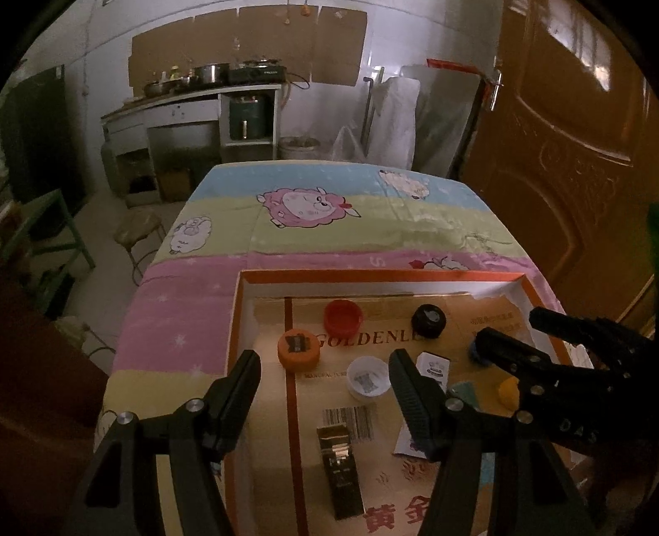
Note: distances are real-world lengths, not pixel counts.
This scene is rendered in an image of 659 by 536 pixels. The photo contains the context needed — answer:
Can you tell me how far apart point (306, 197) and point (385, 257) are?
0.489 ft

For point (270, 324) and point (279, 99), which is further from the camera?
point (279, 99)

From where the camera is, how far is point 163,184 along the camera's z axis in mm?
1399

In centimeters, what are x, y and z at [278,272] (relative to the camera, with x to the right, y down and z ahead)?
(-3.9, 0.3, 19.2)

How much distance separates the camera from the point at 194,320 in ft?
0.609

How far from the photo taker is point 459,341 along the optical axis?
19.6 centimetres

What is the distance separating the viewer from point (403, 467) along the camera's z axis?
4.75 inches

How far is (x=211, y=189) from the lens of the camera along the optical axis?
0.353m

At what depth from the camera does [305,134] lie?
171.4cm

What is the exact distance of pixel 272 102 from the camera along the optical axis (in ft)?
4.084

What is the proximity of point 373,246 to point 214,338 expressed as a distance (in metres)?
0.187

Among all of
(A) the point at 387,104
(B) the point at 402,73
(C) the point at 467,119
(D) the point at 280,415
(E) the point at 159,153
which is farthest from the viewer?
(B) the point at 402,73

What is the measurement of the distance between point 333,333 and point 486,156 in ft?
3.150

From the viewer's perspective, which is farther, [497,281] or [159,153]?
[159,153]

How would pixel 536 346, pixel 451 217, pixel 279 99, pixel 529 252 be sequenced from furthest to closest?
pixel 279 99
pixel 529 252
pixel 451 217
pixel 536 346

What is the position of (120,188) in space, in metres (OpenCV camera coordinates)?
(-1.544, -0.631, 1.361)

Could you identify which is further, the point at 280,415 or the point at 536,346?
the point at 536,346

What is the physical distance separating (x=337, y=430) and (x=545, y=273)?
0.708 m

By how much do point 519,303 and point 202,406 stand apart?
0.306 m

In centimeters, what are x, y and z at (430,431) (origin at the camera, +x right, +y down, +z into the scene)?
(3.3, 5.1, 6.4)

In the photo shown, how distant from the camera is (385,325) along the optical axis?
0.202m

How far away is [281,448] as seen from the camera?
0.125 meters

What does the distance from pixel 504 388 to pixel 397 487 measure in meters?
0.118
